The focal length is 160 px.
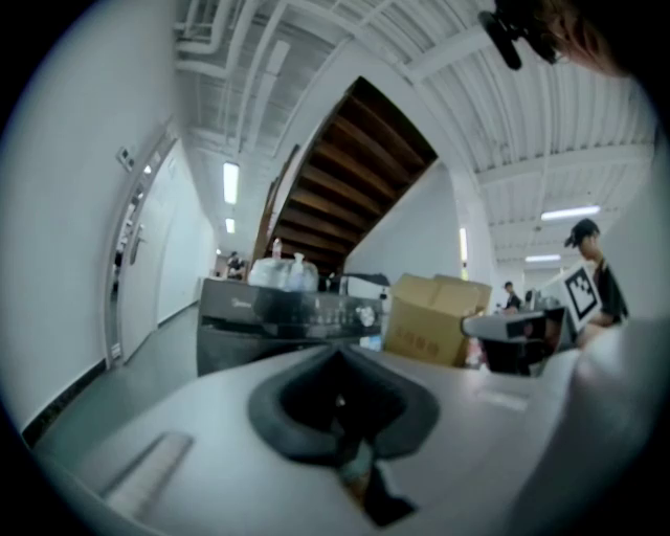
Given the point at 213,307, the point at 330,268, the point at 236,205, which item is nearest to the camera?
the point at 213,307

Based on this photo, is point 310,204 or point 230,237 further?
point 230,237

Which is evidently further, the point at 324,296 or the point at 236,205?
the point at 236,205

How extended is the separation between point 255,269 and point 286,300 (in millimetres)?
1139

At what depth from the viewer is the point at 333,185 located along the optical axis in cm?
155.2

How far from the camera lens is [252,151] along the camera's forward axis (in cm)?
147.5

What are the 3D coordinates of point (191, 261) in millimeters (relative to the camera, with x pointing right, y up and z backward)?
(-2776, 128, -2372)

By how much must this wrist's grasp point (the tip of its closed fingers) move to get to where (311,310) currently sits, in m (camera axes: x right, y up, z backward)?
(-0.077, -0.065, -0.315)

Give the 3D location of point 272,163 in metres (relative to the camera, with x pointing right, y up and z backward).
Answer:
(-0.825, 1.352, -1.739)

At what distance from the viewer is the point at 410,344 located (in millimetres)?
892

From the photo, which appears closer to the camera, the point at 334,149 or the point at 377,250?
the point at 334,149

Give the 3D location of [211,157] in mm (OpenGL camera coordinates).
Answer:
(-1811, 1611, -1647)

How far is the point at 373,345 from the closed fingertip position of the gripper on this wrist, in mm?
490

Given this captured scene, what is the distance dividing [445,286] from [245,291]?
42.37 inches

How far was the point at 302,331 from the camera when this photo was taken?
0.403m

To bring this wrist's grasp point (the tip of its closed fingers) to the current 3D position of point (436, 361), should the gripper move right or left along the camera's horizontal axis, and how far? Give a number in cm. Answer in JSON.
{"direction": "right", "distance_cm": 56.6}

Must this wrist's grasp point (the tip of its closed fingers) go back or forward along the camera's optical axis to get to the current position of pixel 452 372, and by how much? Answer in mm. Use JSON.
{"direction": "back", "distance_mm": 60}

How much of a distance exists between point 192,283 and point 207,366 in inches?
139.03

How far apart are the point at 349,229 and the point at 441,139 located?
1.553 meters

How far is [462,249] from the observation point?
1.306 m

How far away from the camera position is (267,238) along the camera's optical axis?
6.287 feet

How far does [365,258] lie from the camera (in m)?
2.310

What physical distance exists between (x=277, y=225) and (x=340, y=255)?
1208 millimetres

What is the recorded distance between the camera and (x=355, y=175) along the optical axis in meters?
1.513

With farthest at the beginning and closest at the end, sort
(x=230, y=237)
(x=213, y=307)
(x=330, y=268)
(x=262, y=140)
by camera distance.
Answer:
(x=230, y=237) > (x=330, y=268) > (x=262, y=140) > (x=213, y=307)

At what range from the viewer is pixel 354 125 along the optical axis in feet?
3.838

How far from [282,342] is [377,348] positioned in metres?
0.349
